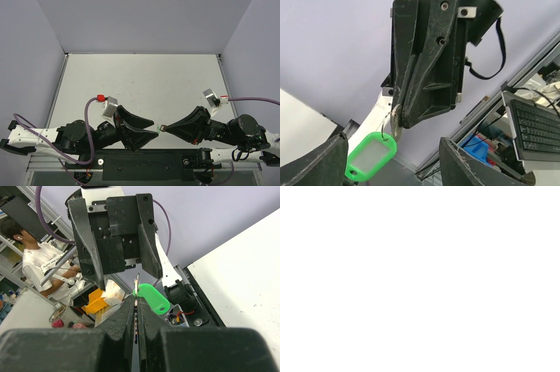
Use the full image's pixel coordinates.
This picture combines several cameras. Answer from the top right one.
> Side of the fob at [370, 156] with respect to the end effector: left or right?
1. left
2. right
1
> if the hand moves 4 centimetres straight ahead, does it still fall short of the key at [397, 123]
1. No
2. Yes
1
